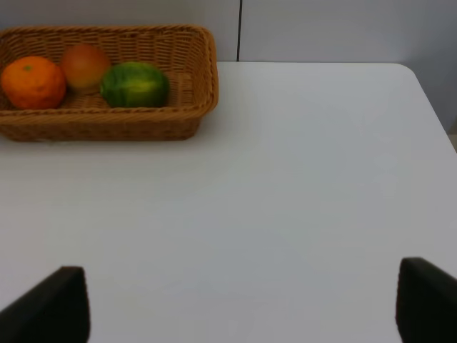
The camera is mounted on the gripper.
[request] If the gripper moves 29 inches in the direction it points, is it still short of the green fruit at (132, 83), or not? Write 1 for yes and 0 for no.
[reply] 0
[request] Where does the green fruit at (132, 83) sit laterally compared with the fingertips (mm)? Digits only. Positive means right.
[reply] -118
